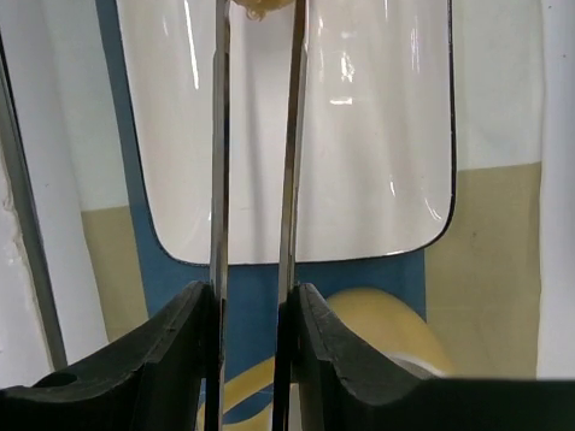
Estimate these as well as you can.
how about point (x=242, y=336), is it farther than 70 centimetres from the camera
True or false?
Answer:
false
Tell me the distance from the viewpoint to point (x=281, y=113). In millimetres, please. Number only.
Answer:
241
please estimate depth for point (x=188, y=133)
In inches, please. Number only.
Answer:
9.6
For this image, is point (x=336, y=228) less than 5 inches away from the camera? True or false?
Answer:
false
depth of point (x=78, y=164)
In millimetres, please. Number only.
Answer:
269
